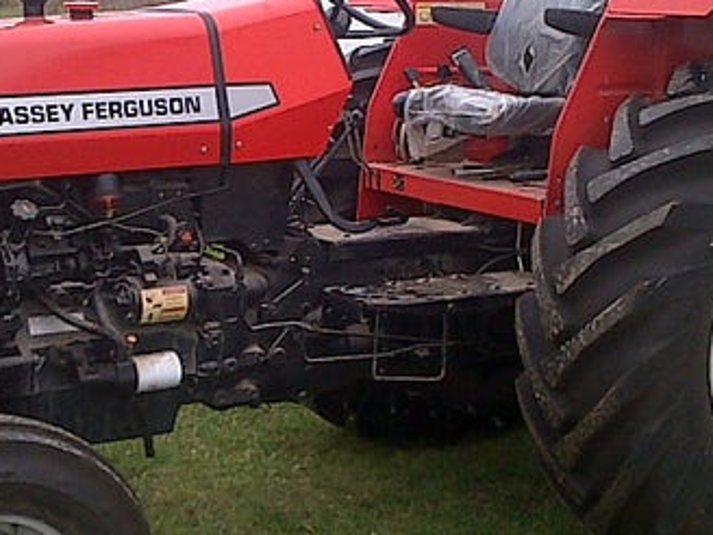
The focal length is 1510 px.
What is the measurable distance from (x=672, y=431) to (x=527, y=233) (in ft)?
2.69

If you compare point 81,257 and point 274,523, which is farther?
point 274,523

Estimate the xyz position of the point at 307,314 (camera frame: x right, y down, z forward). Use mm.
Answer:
(-115, 110, 3544)

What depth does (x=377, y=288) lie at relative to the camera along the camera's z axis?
3592 millimetres

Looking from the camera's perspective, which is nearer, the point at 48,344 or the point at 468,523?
the point at 48,344

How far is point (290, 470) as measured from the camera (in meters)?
4.20

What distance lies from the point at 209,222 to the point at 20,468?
89 cm

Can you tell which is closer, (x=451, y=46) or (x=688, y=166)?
(x=688, y=166)

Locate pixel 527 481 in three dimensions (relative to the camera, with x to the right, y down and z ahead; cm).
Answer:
(46, 58, 408)

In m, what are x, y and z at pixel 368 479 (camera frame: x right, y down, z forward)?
(0.03, 0.58, 4.12)

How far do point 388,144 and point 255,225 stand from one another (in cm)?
75

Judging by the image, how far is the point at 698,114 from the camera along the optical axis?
3204mm

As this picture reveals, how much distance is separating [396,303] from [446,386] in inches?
31.3

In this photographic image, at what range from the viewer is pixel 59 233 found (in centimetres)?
312

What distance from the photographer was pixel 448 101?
377 cm

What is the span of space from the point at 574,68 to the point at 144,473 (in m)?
1.61

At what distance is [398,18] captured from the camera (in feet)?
14.4

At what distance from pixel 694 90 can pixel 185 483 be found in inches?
68.2

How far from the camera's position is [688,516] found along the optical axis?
128 inches

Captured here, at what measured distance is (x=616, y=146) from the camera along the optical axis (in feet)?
10.6

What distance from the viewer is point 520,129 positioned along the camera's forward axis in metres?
3.70
